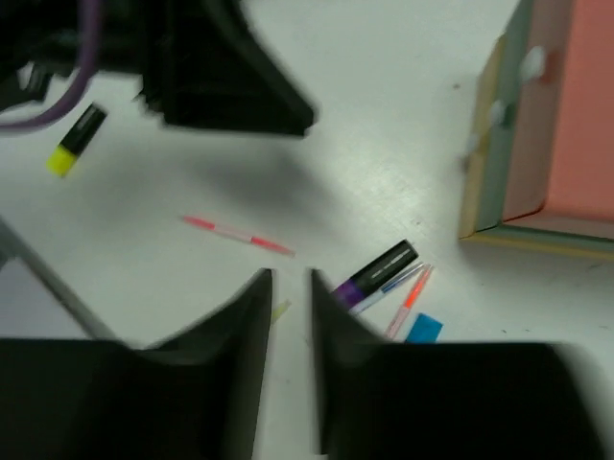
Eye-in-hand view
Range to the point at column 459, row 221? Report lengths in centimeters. 39.9 cm
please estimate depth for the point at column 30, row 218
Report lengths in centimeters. 50.4 cm
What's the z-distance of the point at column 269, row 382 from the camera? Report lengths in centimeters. 42.4 cm
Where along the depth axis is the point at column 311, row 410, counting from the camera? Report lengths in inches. 16.3 in
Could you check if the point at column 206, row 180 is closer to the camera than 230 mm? nope
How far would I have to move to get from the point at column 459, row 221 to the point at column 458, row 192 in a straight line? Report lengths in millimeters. 32 mm
